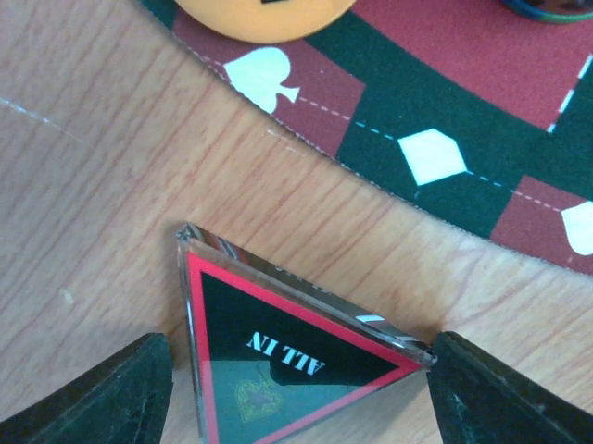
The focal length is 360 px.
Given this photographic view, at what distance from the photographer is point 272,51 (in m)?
0.076

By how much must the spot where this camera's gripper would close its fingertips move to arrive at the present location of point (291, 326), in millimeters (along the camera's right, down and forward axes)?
(-2, -11, -10)

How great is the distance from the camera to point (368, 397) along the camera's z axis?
3.62 inches

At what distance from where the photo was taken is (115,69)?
8.0 cm

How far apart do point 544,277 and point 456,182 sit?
0.036 metres

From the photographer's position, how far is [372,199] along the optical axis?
86 mm

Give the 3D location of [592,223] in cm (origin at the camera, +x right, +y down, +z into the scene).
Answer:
(7.1, 0.0, 8.5)

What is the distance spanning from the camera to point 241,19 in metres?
0.072

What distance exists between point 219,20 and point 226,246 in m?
0.048

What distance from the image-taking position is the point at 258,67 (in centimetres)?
7.6

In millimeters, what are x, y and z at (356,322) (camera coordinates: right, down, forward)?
(15, 23, 86)

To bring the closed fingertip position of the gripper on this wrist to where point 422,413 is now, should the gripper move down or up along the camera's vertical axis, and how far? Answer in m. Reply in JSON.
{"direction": "down", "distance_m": 0.019}

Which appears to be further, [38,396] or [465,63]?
[38,396]

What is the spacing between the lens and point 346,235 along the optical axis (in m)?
0.089

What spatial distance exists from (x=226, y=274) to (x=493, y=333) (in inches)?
2.81

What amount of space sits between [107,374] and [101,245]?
3.3 cm

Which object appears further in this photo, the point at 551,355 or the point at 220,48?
the point at 551,355

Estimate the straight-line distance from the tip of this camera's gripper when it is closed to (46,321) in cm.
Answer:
6.7

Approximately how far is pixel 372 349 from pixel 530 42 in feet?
0.248

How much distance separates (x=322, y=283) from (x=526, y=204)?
0.169 feet

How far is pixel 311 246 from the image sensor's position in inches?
3.52

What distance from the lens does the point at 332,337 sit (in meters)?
0.085

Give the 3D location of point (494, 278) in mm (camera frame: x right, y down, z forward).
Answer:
(51, 14, 91)

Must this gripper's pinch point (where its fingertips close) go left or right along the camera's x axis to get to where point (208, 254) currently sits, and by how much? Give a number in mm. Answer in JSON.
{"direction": "left", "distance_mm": 20}
